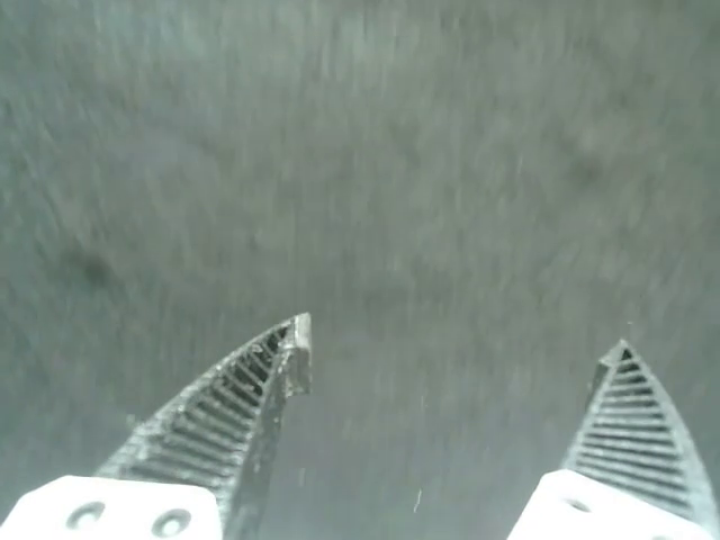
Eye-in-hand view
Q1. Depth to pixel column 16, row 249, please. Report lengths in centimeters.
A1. 13.9 cm

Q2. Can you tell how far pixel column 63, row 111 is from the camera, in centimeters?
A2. 14.5 cm

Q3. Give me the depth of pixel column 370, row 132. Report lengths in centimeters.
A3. 15.1 cm

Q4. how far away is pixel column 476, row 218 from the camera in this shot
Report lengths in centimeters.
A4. 15.0 cm

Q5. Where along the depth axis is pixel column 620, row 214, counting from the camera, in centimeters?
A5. 15.4 cm

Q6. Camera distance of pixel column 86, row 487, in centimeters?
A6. 7.5 cm

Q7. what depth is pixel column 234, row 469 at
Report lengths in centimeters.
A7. 8.3 cm

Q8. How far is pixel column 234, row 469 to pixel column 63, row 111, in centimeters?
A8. 11.8 cm

